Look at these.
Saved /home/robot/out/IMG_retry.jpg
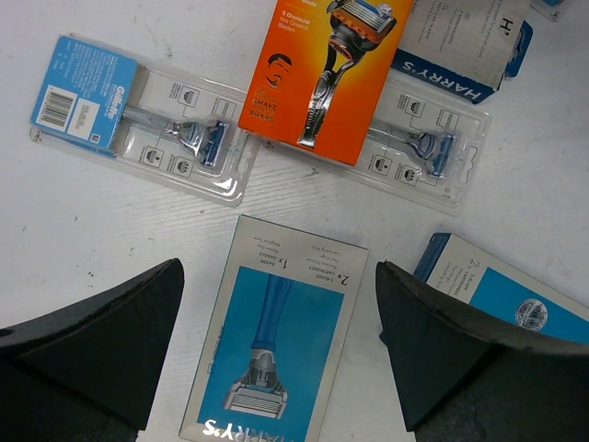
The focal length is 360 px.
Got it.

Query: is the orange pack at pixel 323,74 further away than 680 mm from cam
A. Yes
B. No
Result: B.
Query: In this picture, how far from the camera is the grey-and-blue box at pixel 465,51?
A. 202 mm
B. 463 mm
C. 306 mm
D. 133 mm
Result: C.
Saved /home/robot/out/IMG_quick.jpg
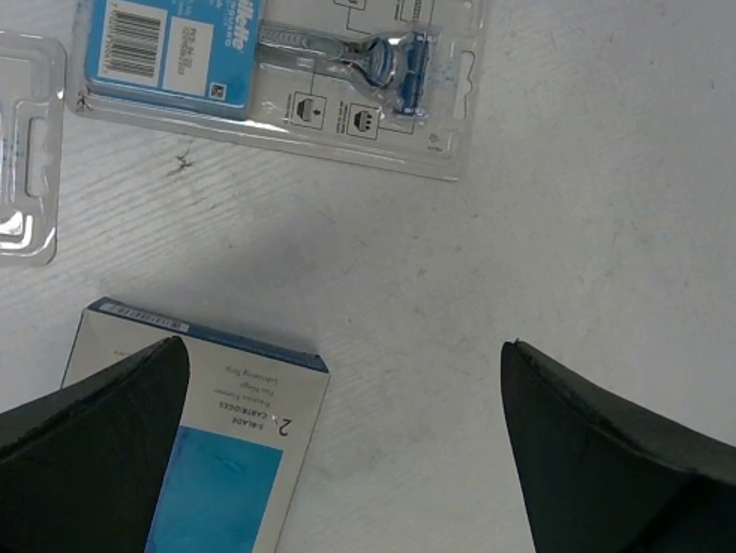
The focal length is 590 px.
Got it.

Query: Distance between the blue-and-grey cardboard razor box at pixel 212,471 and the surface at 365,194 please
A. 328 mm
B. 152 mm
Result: B.
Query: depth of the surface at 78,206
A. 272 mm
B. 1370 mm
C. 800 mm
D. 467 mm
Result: A.
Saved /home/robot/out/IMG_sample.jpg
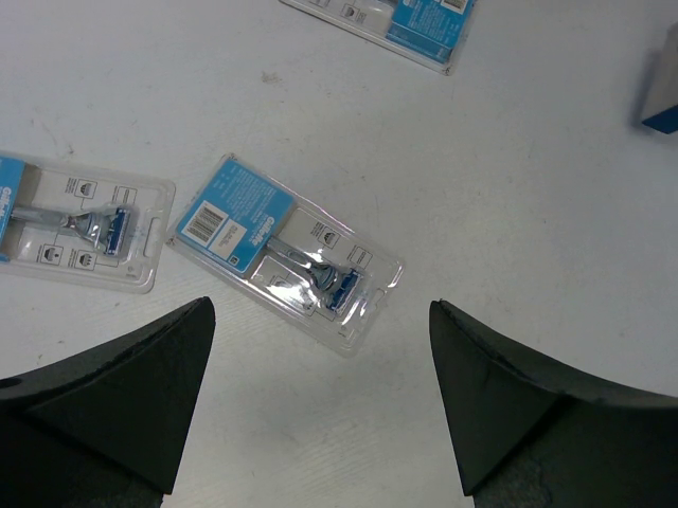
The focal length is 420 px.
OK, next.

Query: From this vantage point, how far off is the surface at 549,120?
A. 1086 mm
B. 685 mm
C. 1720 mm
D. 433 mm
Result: D.
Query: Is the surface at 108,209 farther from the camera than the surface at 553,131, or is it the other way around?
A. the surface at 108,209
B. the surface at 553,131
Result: B.
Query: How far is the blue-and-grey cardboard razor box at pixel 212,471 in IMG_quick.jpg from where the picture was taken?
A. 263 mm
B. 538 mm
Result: A.
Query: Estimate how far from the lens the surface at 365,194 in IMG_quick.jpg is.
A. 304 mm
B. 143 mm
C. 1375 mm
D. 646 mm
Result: A.
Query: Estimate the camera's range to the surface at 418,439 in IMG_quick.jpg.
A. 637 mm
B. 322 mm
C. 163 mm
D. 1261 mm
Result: B.
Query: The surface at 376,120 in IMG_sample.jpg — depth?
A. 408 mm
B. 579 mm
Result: A.
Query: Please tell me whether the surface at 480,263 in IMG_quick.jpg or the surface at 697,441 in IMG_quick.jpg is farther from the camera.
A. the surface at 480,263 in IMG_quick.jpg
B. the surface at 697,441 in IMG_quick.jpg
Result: A.
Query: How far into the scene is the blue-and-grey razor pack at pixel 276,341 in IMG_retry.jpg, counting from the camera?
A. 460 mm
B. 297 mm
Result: B.
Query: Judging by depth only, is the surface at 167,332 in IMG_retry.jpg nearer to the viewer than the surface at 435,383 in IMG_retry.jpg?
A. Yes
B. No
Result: B.
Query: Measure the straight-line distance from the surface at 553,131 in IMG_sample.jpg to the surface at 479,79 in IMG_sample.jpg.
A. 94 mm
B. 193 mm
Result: A.
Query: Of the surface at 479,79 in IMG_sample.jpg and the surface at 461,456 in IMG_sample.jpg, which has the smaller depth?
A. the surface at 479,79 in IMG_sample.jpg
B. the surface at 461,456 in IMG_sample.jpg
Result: B.
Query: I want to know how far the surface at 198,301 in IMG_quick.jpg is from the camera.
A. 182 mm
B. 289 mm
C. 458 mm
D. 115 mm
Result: B.
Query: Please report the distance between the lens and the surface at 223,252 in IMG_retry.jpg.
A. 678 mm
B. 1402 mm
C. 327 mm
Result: C.
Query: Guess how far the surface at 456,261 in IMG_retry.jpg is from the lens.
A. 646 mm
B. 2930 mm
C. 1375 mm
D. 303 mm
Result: D.
